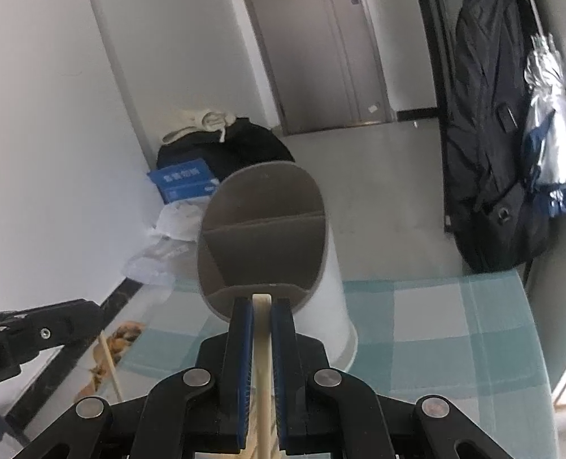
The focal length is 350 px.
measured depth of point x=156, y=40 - 142 cm
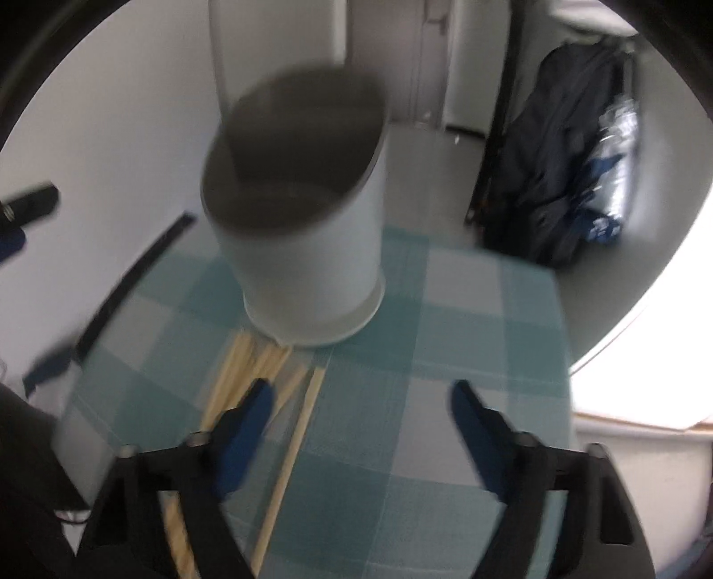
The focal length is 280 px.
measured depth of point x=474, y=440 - 8 cm
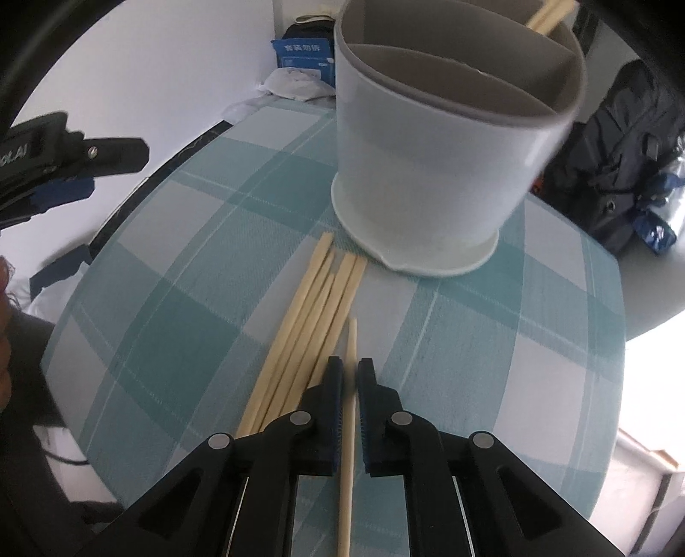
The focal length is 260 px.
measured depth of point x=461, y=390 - 13 cm
